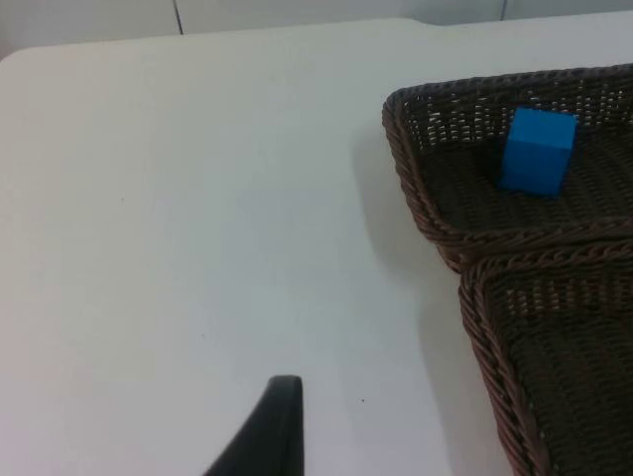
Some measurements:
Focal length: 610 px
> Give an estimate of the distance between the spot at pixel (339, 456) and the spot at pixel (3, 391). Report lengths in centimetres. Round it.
24 centimetres
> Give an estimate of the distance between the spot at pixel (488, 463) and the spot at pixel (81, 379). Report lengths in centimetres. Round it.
29 centimetres
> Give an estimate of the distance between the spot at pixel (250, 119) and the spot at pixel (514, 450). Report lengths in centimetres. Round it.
42 centimetres
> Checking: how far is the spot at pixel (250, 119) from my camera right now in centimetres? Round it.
64 centimetres
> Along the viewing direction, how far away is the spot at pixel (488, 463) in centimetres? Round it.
39 centimetres
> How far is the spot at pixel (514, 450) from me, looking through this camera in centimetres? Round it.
34 centimetres
